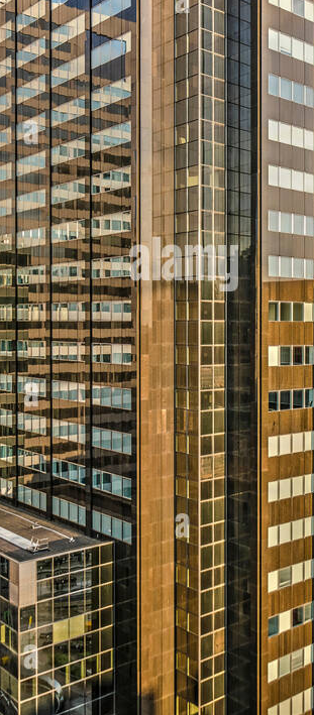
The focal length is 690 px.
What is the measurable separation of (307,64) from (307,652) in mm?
34423

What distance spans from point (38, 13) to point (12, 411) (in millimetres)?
27360

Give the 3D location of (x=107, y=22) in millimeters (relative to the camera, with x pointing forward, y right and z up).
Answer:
(38150, -2842, 19184)

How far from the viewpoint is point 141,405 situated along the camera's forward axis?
36976mm

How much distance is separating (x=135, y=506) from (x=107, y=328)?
392 inches

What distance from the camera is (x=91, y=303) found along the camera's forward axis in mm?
40434

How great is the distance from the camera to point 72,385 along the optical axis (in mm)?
42579

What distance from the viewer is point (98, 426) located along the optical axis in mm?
40150

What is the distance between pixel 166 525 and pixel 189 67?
25.0 meters

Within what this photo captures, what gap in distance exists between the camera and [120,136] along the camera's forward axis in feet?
123

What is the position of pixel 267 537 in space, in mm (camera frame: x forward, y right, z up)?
(37627, 5980, -9680)

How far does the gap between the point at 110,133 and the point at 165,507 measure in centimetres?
2120

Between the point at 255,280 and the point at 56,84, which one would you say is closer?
the point at 255,280

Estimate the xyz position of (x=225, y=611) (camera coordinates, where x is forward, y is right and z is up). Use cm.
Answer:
(3879, 382, -1400)

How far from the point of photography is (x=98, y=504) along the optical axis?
40299 millimetres

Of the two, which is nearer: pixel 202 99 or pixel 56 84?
pixel 202 99

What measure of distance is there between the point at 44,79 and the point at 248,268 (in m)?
19.9

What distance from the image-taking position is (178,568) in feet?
127

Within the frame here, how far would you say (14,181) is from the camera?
48731 mm

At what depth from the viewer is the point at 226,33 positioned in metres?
36.7

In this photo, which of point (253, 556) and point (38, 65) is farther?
point (38, 65)
